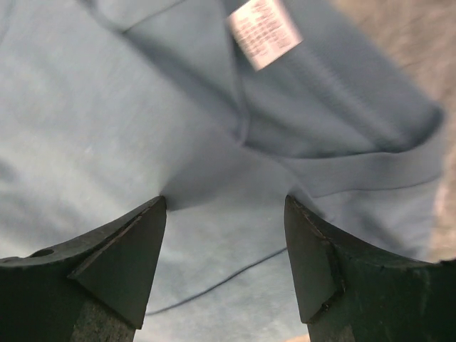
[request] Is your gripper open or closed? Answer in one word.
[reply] Open
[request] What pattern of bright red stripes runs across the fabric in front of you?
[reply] The fabric has no red stripes; it is a plain grey-blue.
[request] State whether the neck label at 265,32 appears left or right of the gripper.
[reply] right
[request] how far do the fingers have to go forward to get to the neck label at 265,32
Measure in cm.
[reply] 4.4 centimetres
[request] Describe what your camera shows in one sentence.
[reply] Two dark gripper fingers are held apart over a rumpled grey-blue piece of fabric with visible seams and a small pale tag, lying on a brownish surface.
